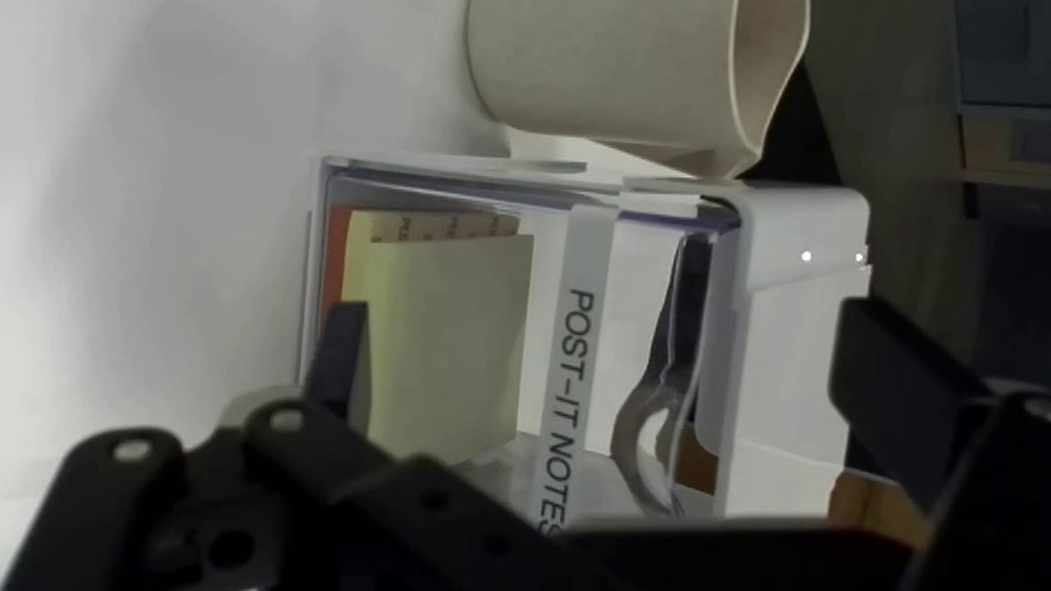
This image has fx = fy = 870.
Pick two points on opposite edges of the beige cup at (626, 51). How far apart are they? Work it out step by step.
Actual size ≈ 12.3 cm
Edge pixels: (469, 62), (805, 40)
Size in pixels = sqrt((805 - 469)^2 + (62 - 40)^2) = 337 px
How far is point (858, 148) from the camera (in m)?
3.758
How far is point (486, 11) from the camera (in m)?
0.313
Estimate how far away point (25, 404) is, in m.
0.207
